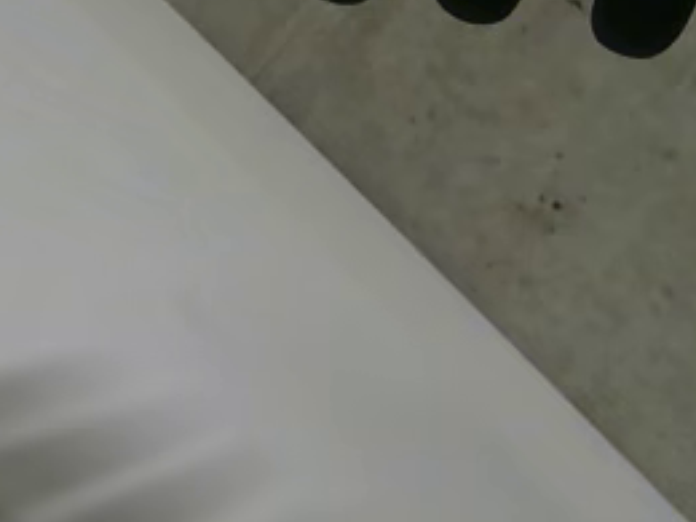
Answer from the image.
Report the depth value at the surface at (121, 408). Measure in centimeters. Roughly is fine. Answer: approx. 28 centimetres
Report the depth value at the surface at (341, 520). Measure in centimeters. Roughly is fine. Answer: approx. 33 centimetres
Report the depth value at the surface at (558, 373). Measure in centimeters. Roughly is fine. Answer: approx. 68 centimetres
